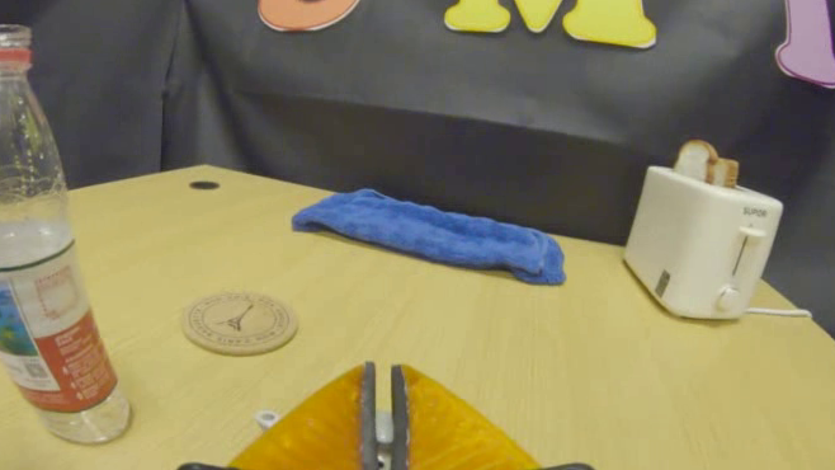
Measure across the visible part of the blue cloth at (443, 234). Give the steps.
Real span ~ 32.9 cm
Edge pixels: (313, 205), (562, 261)
Span in pixels = sqrt((562 - 313)**2 + (261 - 205)**2) = 255 px
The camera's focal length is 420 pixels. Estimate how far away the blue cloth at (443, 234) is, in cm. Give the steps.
Depth = focal length * real span / span in pixels = 420 * 32.9 / 255 = 54.2 cm
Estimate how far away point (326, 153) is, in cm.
79.0
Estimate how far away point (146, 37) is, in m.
0.915
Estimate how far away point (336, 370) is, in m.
0.248
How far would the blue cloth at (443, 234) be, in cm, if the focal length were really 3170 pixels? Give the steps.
Depth = focal length * real span / span in pixels = 3170 * 32.9 / 255 = 409.0 cm
